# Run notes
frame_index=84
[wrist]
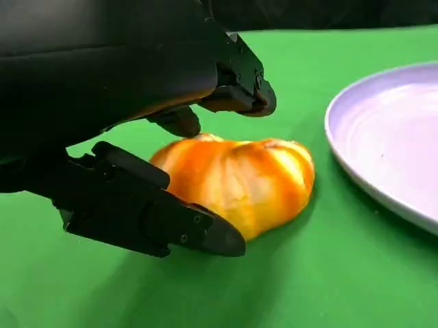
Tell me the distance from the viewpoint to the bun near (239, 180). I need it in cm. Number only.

13.7

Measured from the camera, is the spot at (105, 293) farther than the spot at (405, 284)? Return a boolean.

True

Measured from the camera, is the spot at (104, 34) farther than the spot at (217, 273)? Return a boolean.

False

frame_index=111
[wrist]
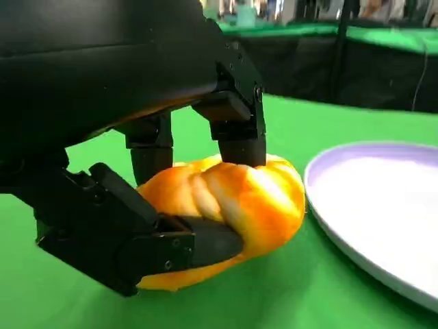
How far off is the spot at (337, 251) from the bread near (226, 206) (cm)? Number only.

10.3

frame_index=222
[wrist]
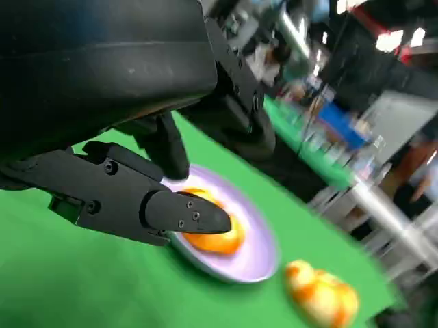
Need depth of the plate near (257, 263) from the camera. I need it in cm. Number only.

34.7

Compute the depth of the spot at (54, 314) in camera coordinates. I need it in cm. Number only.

17.3

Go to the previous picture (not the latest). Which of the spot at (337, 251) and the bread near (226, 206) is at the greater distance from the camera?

spot at (337, 251)

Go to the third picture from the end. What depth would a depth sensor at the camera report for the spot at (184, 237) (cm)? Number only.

9.9

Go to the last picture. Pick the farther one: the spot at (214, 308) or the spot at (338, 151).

spot at (338, 151)

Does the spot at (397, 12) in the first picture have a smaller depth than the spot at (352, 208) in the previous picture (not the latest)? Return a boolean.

False

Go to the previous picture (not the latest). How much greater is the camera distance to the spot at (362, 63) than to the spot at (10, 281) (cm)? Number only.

66.6

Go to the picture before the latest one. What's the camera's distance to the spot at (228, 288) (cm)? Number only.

15.3

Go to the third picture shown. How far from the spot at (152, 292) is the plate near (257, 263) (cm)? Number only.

15.9

